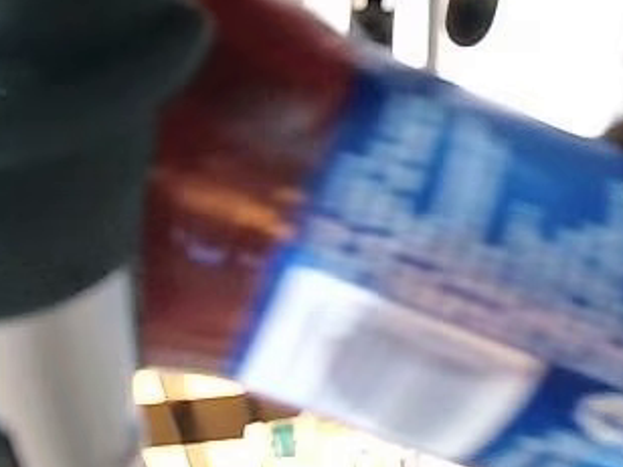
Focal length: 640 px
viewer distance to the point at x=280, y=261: 87 millimetres
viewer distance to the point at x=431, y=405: 95 millimetres
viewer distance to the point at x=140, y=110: 59 millimetres
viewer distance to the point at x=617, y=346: 90 millimetres
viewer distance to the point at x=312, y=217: 86 millimetres
